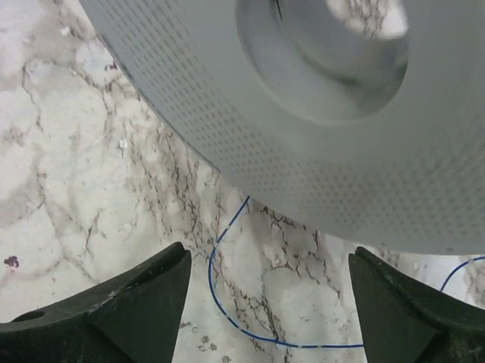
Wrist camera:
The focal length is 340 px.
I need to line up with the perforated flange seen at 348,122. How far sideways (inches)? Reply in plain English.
Looks like 1.1 inches right.
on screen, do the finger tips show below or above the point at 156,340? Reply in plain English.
The finger tips appear above the point at 156,340 in the image.
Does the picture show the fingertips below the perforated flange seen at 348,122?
Yes.
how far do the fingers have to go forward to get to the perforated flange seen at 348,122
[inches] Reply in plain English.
0.4 inches from the fingertips.
